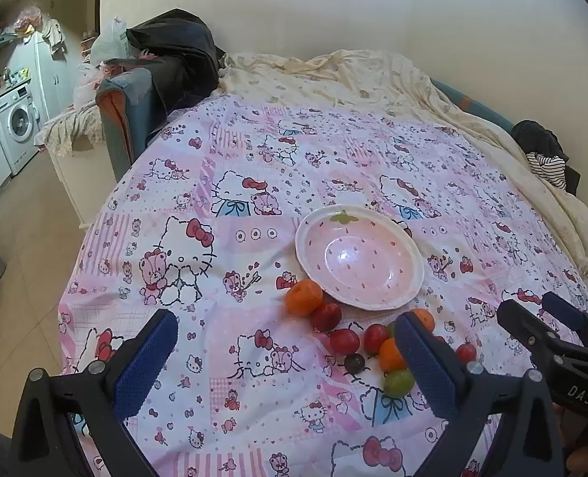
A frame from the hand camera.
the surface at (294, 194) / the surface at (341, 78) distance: 112.4 cm
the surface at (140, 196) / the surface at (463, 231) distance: 57.8 cm
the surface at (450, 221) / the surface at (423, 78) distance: 126.0 cm
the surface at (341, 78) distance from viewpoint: 119.3 cm
